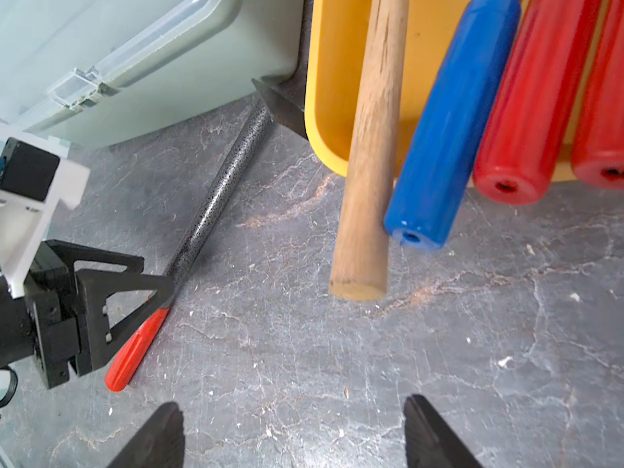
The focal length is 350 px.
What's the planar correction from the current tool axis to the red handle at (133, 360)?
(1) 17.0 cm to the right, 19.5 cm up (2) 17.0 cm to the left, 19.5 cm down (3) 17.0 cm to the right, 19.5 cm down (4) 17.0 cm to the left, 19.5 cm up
(2) 17.0 cm to the left, 19.5 cm down

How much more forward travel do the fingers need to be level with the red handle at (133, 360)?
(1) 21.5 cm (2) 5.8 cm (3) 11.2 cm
(1) 21.5 cm

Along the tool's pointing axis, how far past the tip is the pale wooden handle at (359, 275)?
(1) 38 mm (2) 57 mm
(2) 57 mm

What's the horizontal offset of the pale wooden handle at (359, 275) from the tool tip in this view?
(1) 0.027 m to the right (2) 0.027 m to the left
(1) 0.027 m to the right

